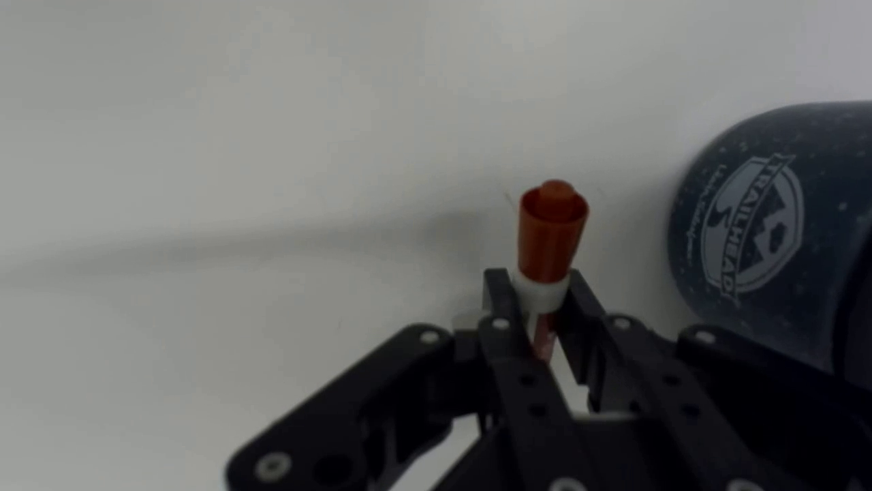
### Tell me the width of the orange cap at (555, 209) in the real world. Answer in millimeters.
16mm

